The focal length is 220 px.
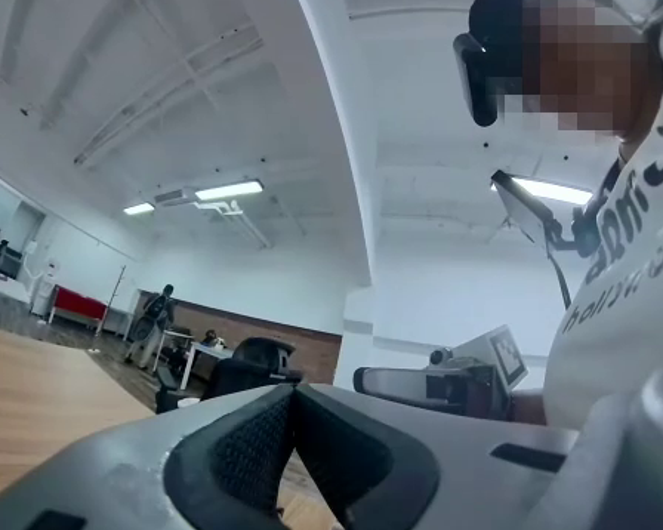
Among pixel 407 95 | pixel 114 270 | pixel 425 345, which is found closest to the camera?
pixel 407 95

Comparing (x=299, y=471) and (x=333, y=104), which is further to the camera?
(x=299, y=471)

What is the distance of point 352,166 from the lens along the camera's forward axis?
1379 mm

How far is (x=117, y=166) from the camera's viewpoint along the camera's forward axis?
3069 mm

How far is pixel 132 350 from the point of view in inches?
100.67

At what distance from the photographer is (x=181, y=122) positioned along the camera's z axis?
7.768 ft

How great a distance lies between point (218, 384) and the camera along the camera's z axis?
0.773m

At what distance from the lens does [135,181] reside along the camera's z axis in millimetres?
3480

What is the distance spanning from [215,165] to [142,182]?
2.091m

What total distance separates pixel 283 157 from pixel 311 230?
149.8cm

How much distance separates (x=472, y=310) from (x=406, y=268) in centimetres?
108.4

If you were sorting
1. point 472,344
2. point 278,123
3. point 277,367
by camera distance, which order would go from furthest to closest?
point 278,123 → point 277,367 → point 472,344

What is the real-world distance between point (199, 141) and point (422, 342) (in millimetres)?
4188

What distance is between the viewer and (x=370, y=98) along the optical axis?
200.7cm

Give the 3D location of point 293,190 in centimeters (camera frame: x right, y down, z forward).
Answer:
(-55.4, -115.7, 333.4)

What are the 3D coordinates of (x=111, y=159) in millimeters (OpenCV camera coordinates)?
(-4130, -2179, 2872)

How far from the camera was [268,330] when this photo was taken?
3439mm

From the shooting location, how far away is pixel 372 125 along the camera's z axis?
2.177m

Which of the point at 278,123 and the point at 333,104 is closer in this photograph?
the point at 333,104

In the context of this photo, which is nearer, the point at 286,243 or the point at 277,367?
the point at 277,367

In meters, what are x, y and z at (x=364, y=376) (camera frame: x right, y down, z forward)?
(0.032, 0.098, 0.188)

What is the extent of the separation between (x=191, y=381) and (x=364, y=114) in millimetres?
4258

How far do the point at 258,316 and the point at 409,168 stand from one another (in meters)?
3.082
